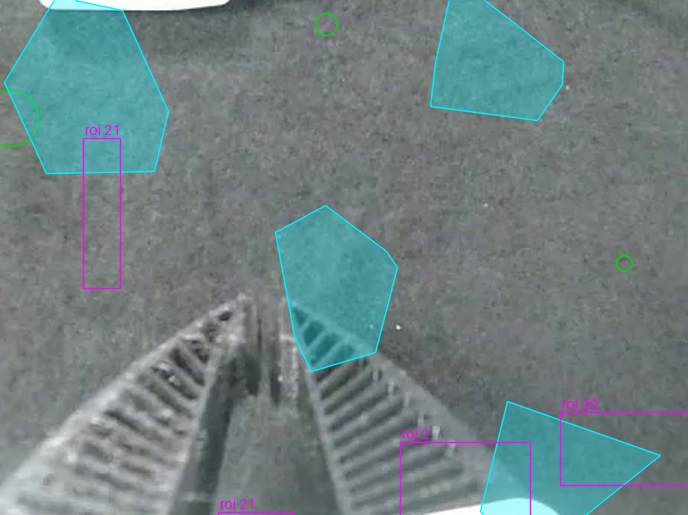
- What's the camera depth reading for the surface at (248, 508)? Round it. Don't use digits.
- fourteen centimetres
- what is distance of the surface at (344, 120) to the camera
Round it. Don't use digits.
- seventeen centimetres
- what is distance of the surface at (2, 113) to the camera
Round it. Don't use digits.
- sixteen centimetres
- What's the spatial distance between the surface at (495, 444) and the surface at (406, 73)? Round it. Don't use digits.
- nine centimetres
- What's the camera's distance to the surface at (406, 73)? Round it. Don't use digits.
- eighteen centimetres
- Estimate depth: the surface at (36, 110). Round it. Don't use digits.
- sixteen centimetres
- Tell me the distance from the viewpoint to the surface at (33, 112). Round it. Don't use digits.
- sixteen centimetres
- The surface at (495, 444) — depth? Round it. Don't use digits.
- sixteen centimetres
